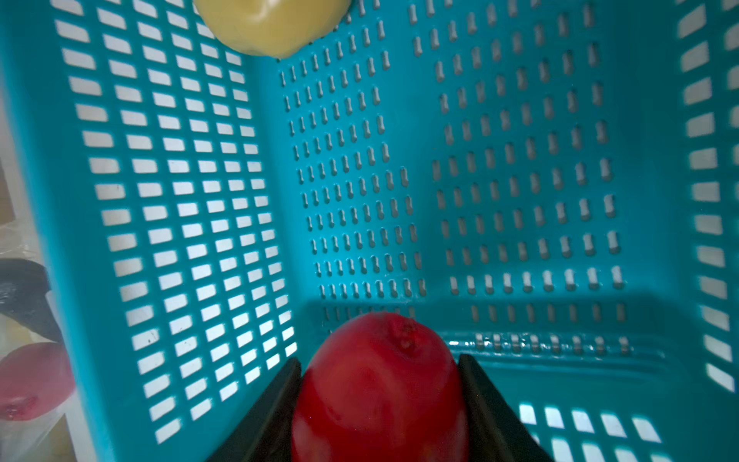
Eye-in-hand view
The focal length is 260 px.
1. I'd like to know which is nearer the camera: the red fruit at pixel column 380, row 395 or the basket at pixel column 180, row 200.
The red fruit.
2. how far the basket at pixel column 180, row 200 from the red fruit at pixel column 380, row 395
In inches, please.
Around 5.2 inches.
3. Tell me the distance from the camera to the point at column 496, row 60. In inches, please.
Around 4.9 inches.
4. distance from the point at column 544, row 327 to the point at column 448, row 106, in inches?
Around 4.6 inches.
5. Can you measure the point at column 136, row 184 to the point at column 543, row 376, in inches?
Around 8.4 inches.
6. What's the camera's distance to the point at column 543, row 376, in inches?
Around 5.1 inches.
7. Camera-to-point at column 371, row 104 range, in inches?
Around 5.9 inches.
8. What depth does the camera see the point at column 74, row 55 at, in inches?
Around 4.2 inches.
